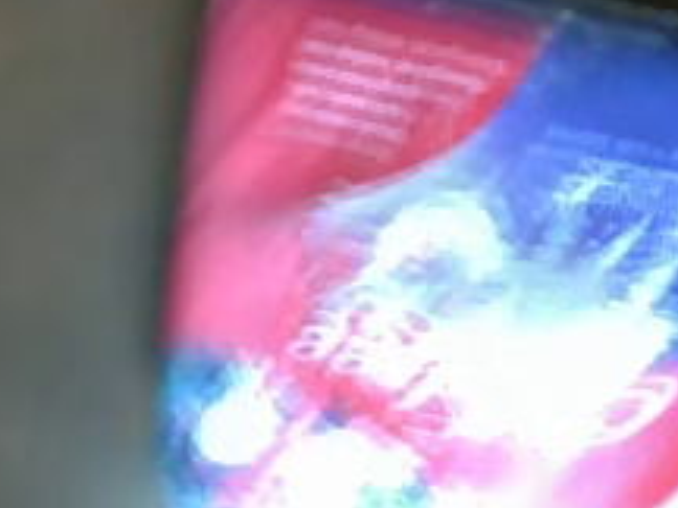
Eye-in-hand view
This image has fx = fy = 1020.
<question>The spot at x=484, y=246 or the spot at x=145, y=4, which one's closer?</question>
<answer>the spot at x=484, y=246</answer>
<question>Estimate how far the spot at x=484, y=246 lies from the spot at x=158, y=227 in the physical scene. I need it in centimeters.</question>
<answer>9.2 centimetres</answer>
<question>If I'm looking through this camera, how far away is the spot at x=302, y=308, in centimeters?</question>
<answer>21.0 centimetres</answer>
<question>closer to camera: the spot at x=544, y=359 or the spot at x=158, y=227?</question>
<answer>the spot at x=544, y=359</answer>
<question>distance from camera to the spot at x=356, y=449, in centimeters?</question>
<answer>21.6 centimetres</answer>
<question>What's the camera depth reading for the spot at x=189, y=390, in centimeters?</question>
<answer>21.9 centimetres</answer>
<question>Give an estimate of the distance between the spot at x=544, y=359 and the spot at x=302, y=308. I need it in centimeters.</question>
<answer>5.1 centimetres</answer>
